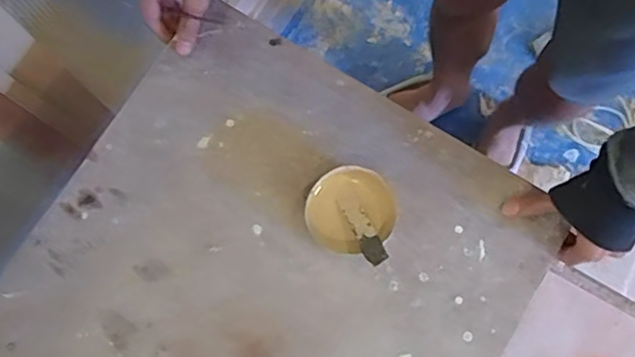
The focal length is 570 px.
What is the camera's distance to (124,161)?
1.884ft

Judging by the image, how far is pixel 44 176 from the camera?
842 mm

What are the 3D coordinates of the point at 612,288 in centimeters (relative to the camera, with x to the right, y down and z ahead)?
(58.8, 21.9, 113.9)

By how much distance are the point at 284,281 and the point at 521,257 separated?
0.780 feet

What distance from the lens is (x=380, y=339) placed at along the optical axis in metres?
0.556

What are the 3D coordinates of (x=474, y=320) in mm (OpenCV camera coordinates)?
(154, 139, 561)

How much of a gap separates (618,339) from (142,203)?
38.17 inches

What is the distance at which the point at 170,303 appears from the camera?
0.550 meters

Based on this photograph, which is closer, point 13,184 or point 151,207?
point 151,207

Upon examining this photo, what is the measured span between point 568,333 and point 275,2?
3.017ft

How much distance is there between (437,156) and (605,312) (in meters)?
0.733

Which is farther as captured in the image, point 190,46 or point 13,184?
point 13,184

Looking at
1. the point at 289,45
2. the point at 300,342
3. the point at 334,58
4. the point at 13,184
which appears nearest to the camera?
the point at 300,342

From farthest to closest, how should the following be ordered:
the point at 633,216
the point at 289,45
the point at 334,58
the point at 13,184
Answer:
the point at 334,58, the point at 13,184, the point at 289,45, the point at 633,216

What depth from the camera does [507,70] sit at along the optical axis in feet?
4.180

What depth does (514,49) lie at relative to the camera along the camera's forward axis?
4.196 ft

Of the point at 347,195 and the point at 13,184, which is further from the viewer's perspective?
the point at 13,184

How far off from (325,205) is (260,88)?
0.143m

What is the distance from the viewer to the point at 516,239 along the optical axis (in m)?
0.576

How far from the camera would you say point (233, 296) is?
55.8 cm

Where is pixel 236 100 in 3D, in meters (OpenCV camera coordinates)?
(-0.084, -0.081, 0.595)

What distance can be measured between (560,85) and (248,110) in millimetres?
357

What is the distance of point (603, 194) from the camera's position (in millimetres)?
501
